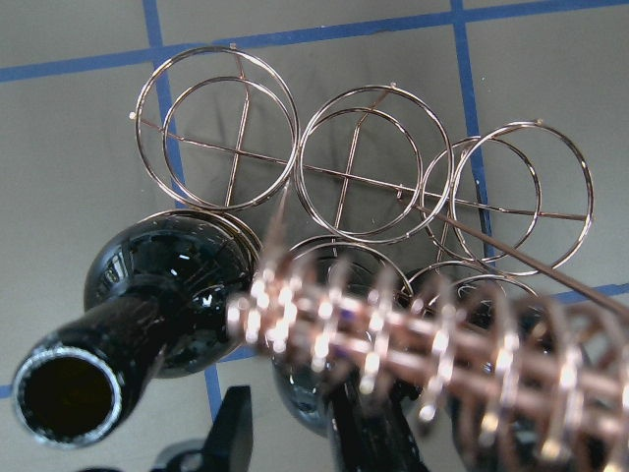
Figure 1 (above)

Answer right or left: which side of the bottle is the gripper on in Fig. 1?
right

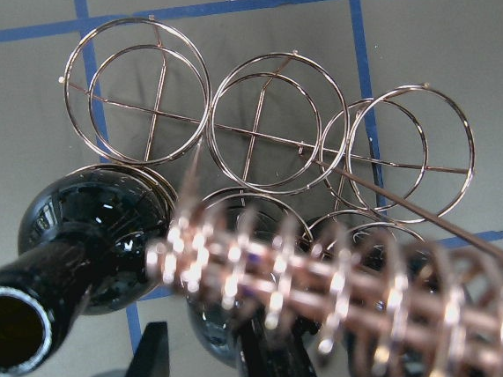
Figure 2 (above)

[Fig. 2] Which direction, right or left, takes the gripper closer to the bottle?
left

